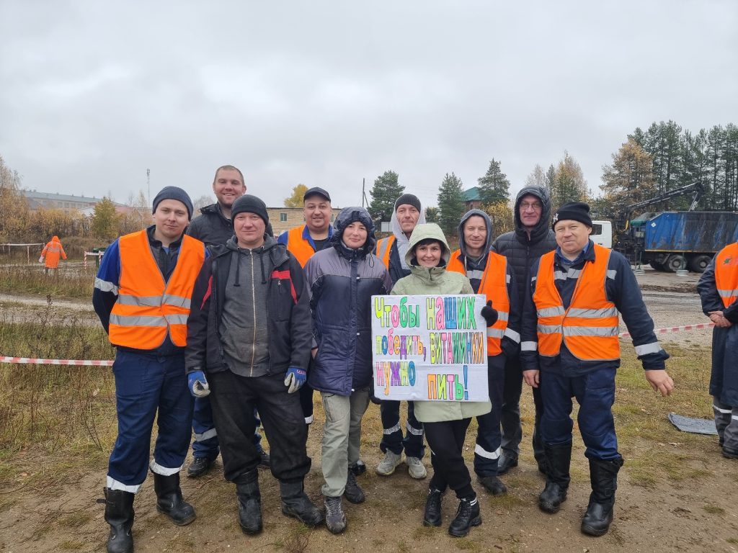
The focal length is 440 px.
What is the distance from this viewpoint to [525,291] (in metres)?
3.50

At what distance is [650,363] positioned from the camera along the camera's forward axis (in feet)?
9.66

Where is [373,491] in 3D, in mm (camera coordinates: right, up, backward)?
(37, -1717, -3498)

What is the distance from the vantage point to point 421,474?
368cm

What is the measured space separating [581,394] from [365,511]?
5.80 feet

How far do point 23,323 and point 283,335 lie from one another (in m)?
7.39

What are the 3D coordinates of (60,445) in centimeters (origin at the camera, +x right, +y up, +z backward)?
(-297, -163, -422)

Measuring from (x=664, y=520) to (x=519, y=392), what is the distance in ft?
4.19

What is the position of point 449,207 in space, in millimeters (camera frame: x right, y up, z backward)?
(9070, 7769, -49469)

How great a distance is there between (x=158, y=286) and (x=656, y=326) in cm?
1082

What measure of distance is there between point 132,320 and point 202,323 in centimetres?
43

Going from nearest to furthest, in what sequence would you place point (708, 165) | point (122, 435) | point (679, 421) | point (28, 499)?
point (122, 435), point (28, 499), point (679, 421), point (708, 165)

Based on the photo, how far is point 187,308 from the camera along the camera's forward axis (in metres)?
3.00

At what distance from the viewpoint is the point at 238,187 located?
4.14 metres

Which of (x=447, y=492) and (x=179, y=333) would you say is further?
(x=447, y=492)

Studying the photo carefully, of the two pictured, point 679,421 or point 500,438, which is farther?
point 679,421

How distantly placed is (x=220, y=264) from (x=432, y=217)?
165 ft

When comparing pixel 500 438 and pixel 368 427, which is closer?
pixel 500 438

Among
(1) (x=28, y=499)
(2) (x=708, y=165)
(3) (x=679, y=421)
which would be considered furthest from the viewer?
(2) (x=708, y=165)

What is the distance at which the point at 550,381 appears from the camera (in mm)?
3219

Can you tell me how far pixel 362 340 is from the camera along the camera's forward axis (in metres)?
3.13

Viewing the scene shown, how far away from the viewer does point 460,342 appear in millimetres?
2971

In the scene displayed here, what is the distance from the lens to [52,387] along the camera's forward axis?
18.5 feet
